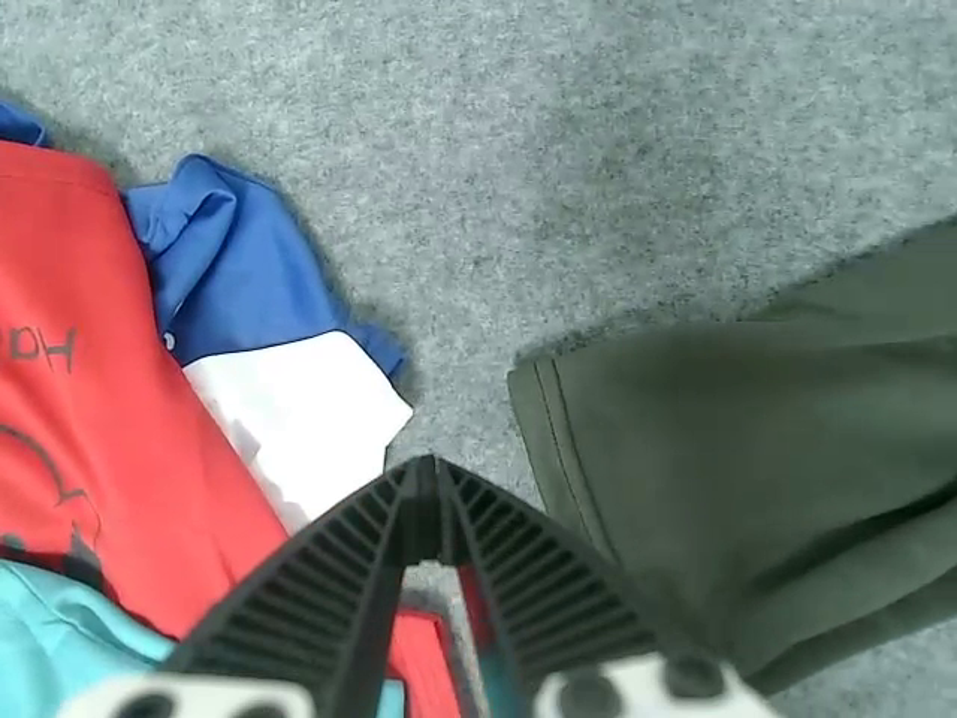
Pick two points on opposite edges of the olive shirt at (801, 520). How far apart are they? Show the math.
Actual size ~ 13.4 cm
Opposite edges: (736, 321), (846, 657)
Size in pixels = sqrt((846 - 736)**2 + (657 - 321)**2) = 354 px
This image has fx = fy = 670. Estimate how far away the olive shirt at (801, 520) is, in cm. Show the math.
Depth = focal length * actual size / size in pixels = 670 * 13.4 / 354 = 25.4 cm
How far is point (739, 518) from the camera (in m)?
0.262
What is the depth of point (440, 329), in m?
0.278
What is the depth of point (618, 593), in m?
0.091
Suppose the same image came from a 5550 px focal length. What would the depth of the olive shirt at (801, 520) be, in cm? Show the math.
Depth = focal length * actual size / size in pixels = 5550 * 13.4 / 354 = 210.1 cm
